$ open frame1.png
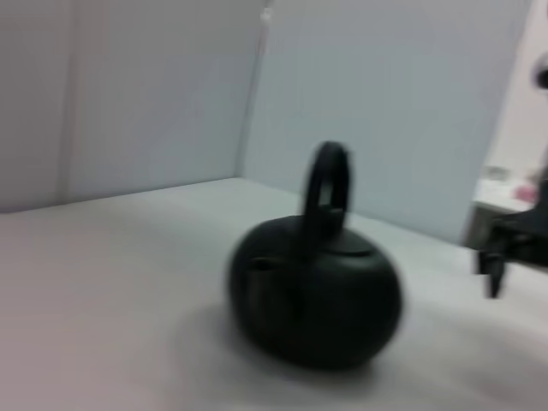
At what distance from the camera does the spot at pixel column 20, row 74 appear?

I'd say 0.493 meters.

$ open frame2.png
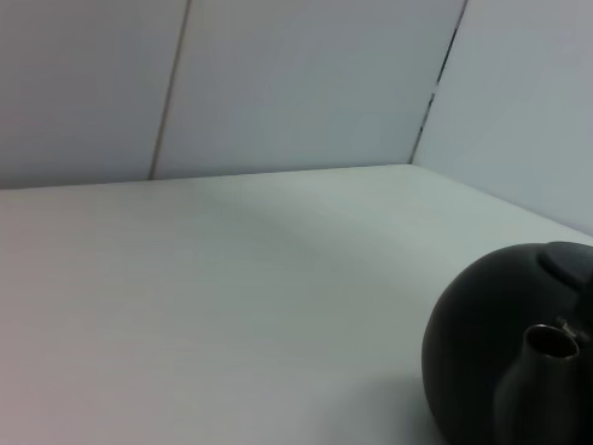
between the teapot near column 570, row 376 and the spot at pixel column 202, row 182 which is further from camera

Probably the spot at pixel column 202, row 182.

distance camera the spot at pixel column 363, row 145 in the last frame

Maybe 0.759 meters.

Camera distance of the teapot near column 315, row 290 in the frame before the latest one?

I'd estimate 0.332 meters.

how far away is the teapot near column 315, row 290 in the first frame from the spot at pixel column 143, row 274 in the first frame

I'd say 0.182 meters.

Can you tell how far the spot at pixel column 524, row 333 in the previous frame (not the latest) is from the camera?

About 0.503 meters.

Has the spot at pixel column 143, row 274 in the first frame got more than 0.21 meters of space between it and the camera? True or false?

True.

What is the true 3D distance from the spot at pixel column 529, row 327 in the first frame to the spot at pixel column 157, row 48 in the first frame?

Around 0.516 meters.

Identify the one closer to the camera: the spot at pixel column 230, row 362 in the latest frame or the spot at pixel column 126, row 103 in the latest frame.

That would be the spot at pixel column 230, row 362 in the latest frame.

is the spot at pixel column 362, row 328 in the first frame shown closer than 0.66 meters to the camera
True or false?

True.

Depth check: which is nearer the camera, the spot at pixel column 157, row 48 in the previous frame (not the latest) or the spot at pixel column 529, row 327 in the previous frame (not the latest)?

The spot at pixel column 529, row 327 in the previous frame (not the latest), by the look of it.

